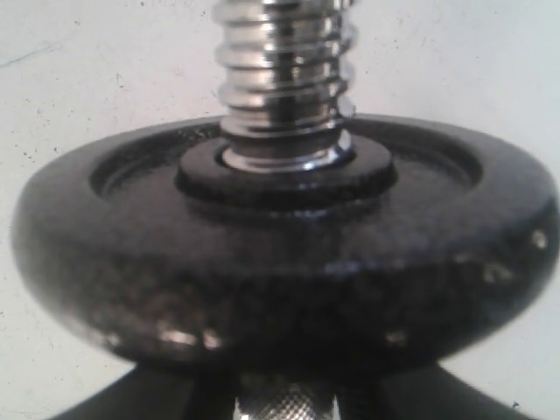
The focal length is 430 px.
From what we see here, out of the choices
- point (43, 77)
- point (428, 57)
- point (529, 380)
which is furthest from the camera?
point (529, 380)

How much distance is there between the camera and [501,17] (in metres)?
0.189

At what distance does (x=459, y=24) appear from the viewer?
0.600 ft

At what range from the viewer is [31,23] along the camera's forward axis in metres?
0.139

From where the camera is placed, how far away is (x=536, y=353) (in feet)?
0.719

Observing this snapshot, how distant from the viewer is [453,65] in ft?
0.604

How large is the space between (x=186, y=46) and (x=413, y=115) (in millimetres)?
96

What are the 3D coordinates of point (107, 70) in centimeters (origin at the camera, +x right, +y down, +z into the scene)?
(-5.8, -4.1, 14.7)

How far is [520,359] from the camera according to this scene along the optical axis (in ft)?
0.714

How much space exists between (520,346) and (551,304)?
0.027 m

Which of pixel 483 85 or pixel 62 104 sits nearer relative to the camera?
pixel 62 104

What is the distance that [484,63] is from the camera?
18.9cm

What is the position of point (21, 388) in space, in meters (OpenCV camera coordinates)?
(-0.102, 0.078, 0.172)

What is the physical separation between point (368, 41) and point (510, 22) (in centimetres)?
7.0

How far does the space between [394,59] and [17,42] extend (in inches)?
5.35

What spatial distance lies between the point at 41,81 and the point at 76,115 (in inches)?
0.58

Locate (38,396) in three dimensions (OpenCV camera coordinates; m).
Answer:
(-0.096, 0.082, 0.174)

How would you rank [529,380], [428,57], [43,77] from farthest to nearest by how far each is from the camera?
[529,380] → [428,57] → [43,77]

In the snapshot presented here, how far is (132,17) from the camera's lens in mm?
147

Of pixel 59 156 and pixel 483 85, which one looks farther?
pixel 483 85

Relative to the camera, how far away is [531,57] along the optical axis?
19.7 centimetres

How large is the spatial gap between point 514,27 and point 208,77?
0.450 ft

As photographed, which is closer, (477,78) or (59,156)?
(59,156)
